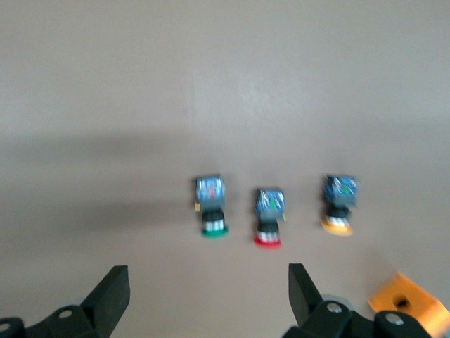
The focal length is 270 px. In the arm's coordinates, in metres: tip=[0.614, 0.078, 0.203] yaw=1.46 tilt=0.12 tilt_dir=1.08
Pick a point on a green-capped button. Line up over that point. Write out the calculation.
Green-capped button: at (212, 205)
Spot straight below the gripper: (200, 196)
Error right in the image ≈ 0.015 m
Error up in the image ≈ -0.013 m
Image right, in the arm's axes = (cos(yaw), sin(yaw)) = (cos(1.46), sin(1.46)) = (0.111, 0.994)
Image up, in the arm's axes = (-sin(yaw), cos(yaw)) = (-0.994, 0.111)
Move = error right × image right + error up × image up = 0.015 × (0.111, 0.994) + (-0.013) × (-0.994, 0.111) = (0.015, 0.013) m
Target = tip + move = (0.614, 0.078) + (0.015, 0.013) = (0.629, 0.091) m
Length of the move = √(0.015² + 0.013²) = 0.01985 m
Lined up before the move (within 0.02 m)? 0.01985 < 0.02, so yes
